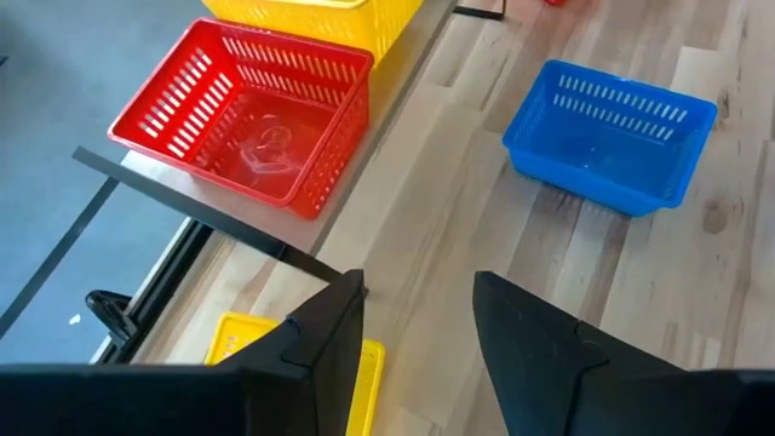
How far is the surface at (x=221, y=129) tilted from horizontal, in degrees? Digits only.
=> 5
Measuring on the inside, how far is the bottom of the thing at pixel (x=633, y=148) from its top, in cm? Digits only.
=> 6
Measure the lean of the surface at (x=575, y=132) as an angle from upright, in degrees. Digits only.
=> 88
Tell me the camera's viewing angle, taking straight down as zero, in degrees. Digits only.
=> 26
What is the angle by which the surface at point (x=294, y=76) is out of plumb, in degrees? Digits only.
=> 12
